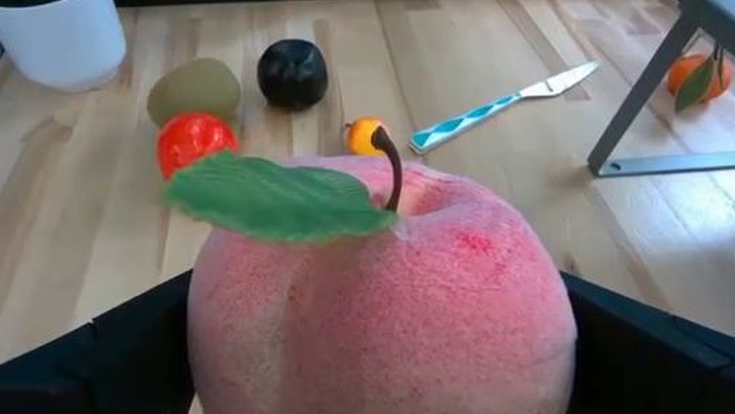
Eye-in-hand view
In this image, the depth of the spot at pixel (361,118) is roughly thirty-four centimetres.
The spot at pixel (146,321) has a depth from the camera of seven centimetres.
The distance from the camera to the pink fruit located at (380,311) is seven centimetres.
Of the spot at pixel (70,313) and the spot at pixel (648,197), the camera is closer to the spot at pixel (70,313).
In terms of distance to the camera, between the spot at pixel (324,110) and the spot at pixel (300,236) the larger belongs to the spot at pixel (324,110).
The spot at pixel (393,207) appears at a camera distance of eight centimetres.
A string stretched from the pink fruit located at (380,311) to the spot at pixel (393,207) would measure two centimetres.
